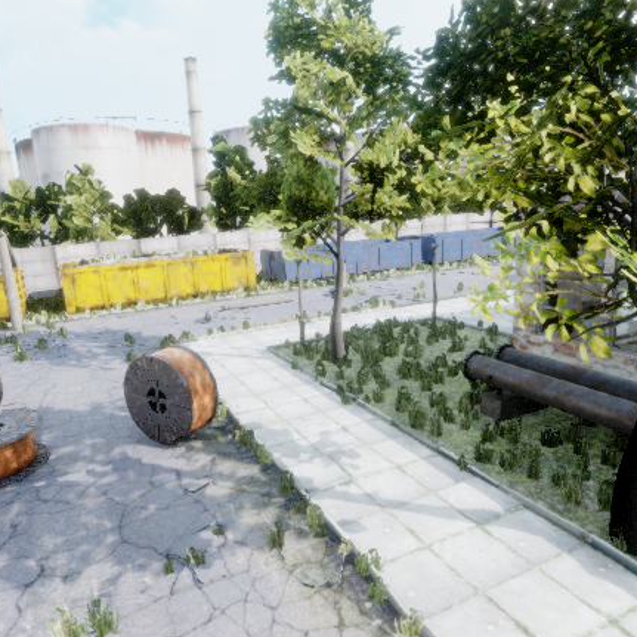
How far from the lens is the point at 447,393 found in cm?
1285

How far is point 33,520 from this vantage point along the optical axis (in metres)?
7.75

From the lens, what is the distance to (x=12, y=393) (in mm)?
13823

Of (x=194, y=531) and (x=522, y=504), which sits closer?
(x=194, y=531)

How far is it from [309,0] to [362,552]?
13224 mm

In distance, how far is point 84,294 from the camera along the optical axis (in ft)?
86.1

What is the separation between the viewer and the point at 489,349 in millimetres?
15115

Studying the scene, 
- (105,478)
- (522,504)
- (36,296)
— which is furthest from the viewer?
(36,296)

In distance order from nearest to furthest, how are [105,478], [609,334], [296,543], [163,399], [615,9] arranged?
[615,9] → [296,543] → [105,478] → [163,399] → [609,334]

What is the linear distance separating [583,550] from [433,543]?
6.66 ft

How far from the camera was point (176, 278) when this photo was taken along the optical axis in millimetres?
28659

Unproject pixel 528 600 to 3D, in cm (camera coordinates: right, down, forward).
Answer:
(258, 352, 615)

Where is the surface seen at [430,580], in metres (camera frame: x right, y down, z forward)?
(1.48, 3.51, 6.50)

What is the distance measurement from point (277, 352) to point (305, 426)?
19.0 ft

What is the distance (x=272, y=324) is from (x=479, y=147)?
16925mm

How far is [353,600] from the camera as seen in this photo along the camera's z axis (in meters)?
6.14

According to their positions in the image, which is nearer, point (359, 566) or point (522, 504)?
point (359, 566)

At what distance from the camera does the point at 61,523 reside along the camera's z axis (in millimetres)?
7666

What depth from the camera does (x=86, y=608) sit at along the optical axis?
19.6 ft

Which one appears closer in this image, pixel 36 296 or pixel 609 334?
pixel 609 334

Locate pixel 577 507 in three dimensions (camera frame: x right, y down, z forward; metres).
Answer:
(4.12, 3.05, 8.03)

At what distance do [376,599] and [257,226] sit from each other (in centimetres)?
963

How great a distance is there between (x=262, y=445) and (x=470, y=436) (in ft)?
14.7
